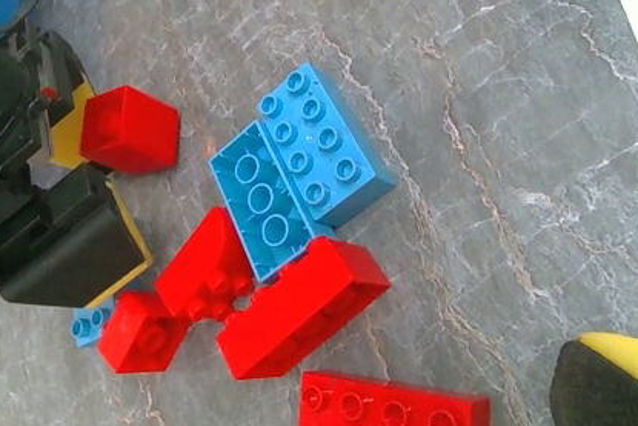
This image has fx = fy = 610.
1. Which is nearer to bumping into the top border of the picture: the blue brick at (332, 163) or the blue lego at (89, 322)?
The blue brick.
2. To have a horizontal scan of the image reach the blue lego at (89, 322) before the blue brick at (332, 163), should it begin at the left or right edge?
Left.
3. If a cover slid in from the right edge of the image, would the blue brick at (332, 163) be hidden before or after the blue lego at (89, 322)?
Before.
